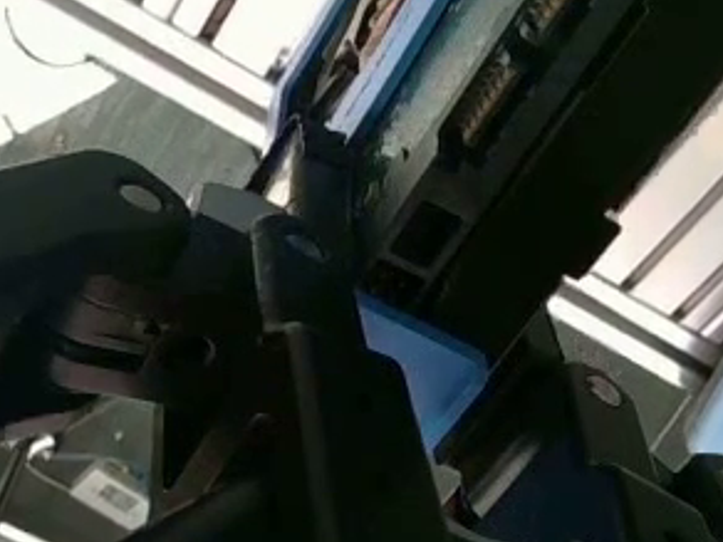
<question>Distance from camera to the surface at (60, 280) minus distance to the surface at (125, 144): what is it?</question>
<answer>roughly -1362 mm</answer>
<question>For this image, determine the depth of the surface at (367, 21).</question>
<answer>roughly 195 mm</answer>
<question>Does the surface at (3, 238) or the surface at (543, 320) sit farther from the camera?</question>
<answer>the surface at (543, 320)</answer>
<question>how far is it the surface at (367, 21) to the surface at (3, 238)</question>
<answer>roughly 119 mm</answer>
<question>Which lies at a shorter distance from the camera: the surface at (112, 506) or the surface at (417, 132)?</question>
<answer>the surface at (417, 132)</answer>
